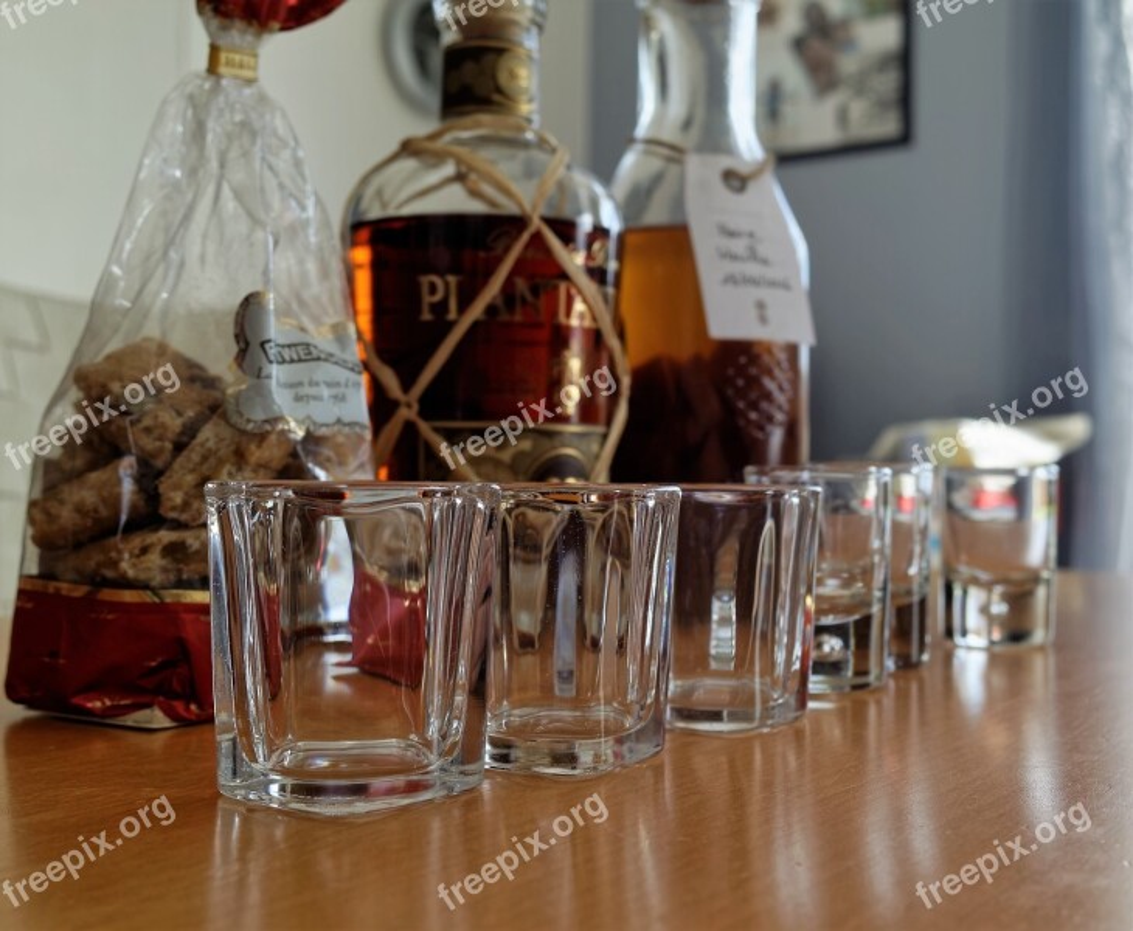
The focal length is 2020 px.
In this image, the depth of the small glass tumbler at pixel (348, 641) is roughly 38 centimeters.
Comparing point (301, 450) with point (349, 508), the object at greater depth is point (301, 450).
Between point (444, 677) and point (246, 154), the one more in the foreground is point (444, 677).
Straight-line distance, the glass rim at pixel (342, 487) to the small glass tumbler at pixel (348, 641): 3 centimeters.
The Euclidean distance from point (349, 508) to point (444, 677) measures 4 centimeters.
